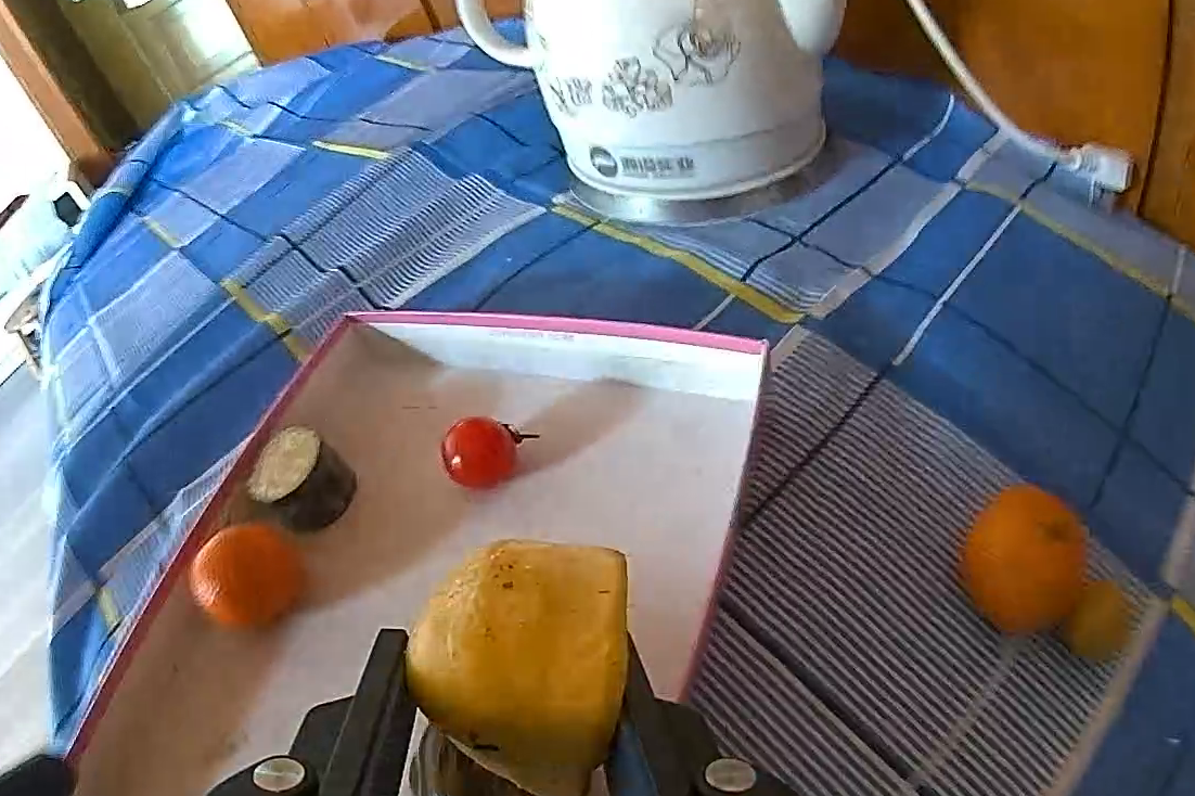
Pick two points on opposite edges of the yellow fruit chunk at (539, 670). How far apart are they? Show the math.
Actual size ≈ 3.5 cm
Edge pixels: (406, 656), (624, 680)
Size in the image = √((624 − 406)² + (680 − 656)²) = 219 px
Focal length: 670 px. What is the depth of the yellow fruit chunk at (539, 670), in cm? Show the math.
Distance from the camera = focal length × actual size / size in the image = 670 × 3.5 / 219 = 10.7 cm
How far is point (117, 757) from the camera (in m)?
0.213
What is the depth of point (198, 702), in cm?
22.7
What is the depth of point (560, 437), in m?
0.247
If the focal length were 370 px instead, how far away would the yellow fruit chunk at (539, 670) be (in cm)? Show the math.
Distance from the camera = focal length × actual size / size in the image = 370 × 3.5 / 219 = 5.9 cm
